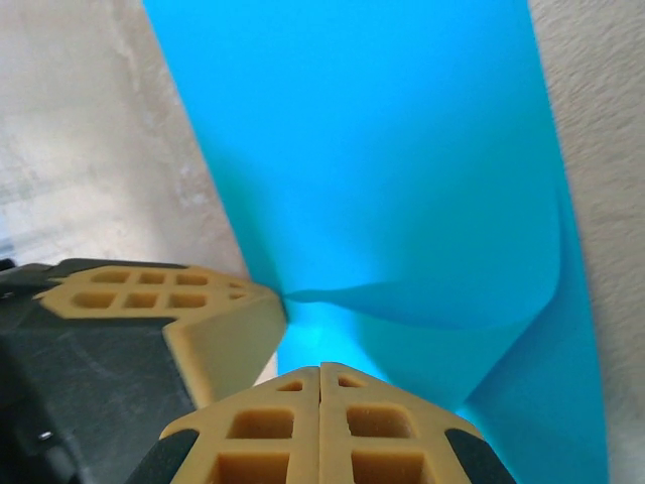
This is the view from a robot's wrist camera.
Input: Find how much deeper the point at (175,234) is than the point at (500,245) in this image.
Output: 9.4 cm.
Input: Range to the point at (30,133)?
Output: 26.7 cm.
Input: Work out how far the point at (627,278) is from the camera's viewpoint.
Output: 6.1 cm.
Input: In this picture, how far from the camera is the point at (366,39)?
Output: 7.7 cm.
